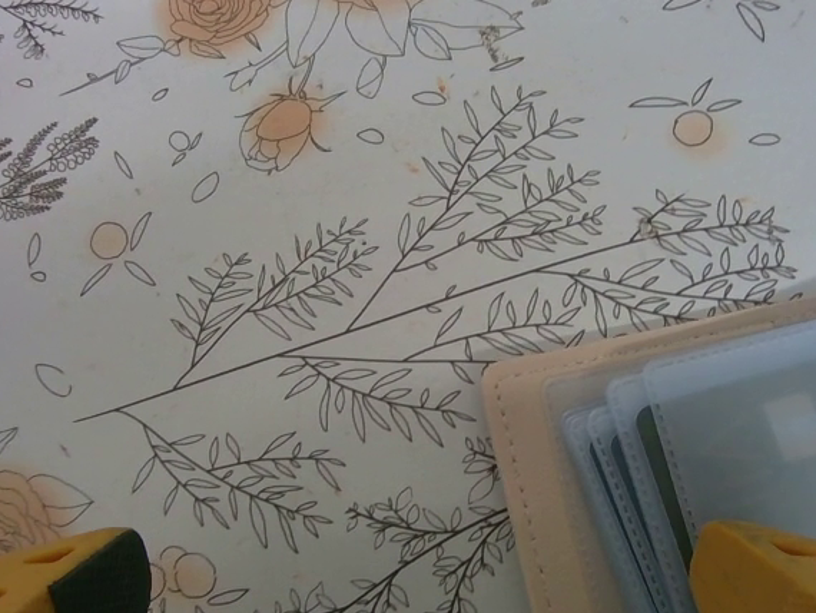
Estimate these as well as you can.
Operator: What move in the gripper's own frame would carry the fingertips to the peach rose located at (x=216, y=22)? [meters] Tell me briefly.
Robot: I'd say 0.05 m left, 0.08 m up and 0.09 m forward.
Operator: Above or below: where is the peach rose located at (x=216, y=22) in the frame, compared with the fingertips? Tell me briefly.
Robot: The peach rose located at (x=216, y=22) appears above the fingertips in the frame.
